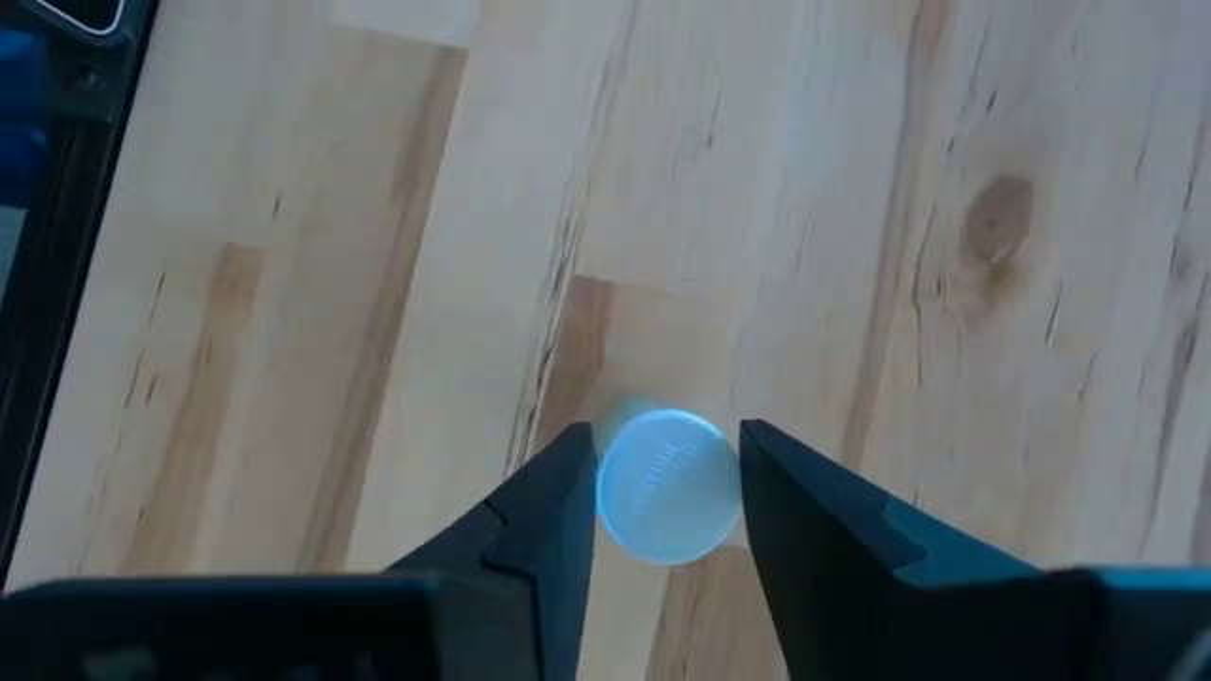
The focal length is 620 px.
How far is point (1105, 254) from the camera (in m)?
0.164
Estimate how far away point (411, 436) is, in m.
0.169
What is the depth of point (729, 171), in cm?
16.9
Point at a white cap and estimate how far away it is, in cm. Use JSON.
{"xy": [670, 464], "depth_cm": 10.7}
